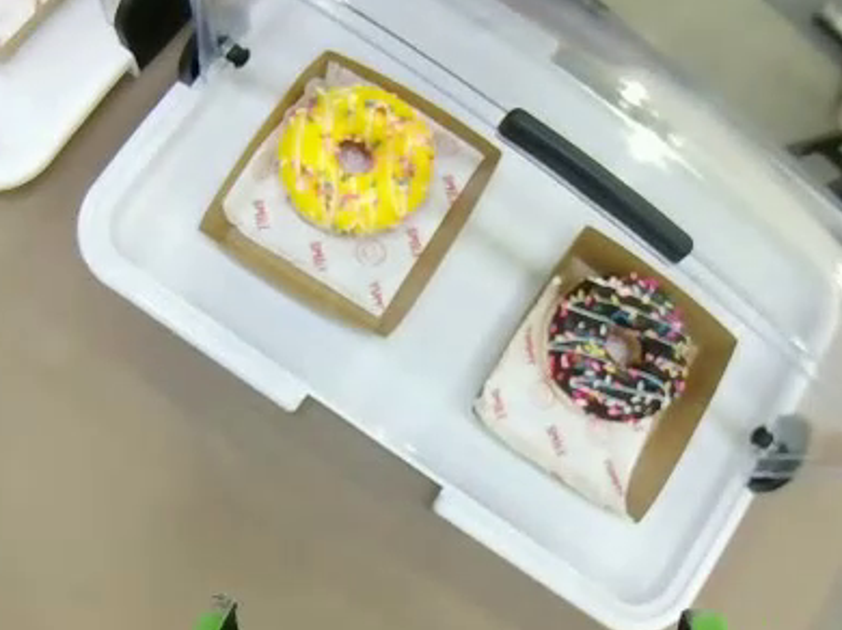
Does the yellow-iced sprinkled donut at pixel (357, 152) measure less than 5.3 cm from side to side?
no
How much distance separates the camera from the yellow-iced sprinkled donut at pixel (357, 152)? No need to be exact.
~0.46 m
